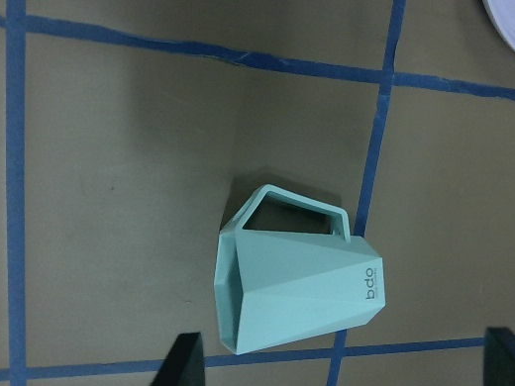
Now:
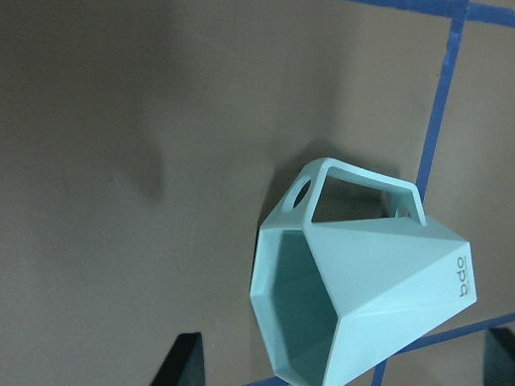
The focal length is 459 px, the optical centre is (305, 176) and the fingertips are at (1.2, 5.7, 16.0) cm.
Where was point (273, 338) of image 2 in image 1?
[224, 317]
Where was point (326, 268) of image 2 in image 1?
[243, 260]
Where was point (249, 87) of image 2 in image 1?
[210, 132]
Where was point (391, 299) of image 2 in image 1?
[294, 288]
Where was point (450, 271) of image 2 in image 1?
[356, 277]
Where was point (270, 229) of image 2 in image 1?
[224, 233]
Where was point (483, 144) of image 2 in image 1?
[422, 183]
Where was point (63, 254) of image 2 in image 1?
[81, 237]
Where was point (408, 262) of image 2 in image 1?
[318, 266]
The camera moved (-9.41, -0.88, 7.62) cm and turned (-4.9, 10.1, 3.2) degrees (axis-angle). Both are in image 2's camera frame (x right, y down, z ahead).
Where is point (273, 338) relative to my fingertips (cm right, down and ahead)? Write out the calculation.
Match in image 1: (224, 317)
Lens distortion: small
Corrected for the turn = (224, 317) rotated by (4.9, -10.1, -3.2) degrees = (147, 287)
Parallax in x = 147 − 273 = -126 px
Pixels from centre = 147 − 305 = -158 px
Depth = (focal length × move right − pixels from centre × move ahead) ÷ parallax = (459 × (-9.41) − (-158) × 7.62) ÷ (-126) = (-4319.19 − (-1203.96)) ÷ (-126) = -3115.23 ÷ (-126) = 24.7 cm
Right of the camera = (x − centre x) × depth ÷ focal length = (273 − 305) × 24.7 ÷ 459 = -1.7 cm
Down from the camera = (y − centre y) × depth ÷ focal length = (338 − 176) × 24.7 ÷ 459 = 8.7 cm
From the fingertips = (right, down, depth) − fingertips = (-1.7, 8.7, 24.7) − (1.2, 5.7, 16.0) = (-2.9, 3.0, 8.7) cm
Between the fingers? no
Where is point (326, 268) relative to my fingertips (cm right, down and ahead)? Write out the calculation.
Match in image 1: (243, 260)
Lens distortion: small
Corrected for the turn = (243, 260) rotated by (4.9, -10.1, -3.2) degrees = (163, 228)
Parallax in x = 163 − 326 = -163 px
Pixels from centre = 163 − 305 = -142 px
Depth = (focal length × move right − pixels from centre × move ahead) ÷ parallax = (459 × (-9.41) − (-142) × 7.62) ÷ (-163) = (-4319.19 − (-1082.04)) ÷ (-163) = -3237.15 ÷ (-163) = 19.9 cm
Right of the camera = (x − centre x) × depth ÷ focal length = (326 − 305) × 19.9 ÷ 459 = 0.9 cm
Down from the camera = (y − centre y) × depth ÷ focal length = (268 − 176) × 19.9 ÷ 459 = 4.0 cm
From the fingertips = (right, down, depth) − fingertips = (0.9, 4.0, 19.9) − (1.2, 5.7, 16.0) = (-0.3, -1.7, 3.9) cm
Between the fingers? no
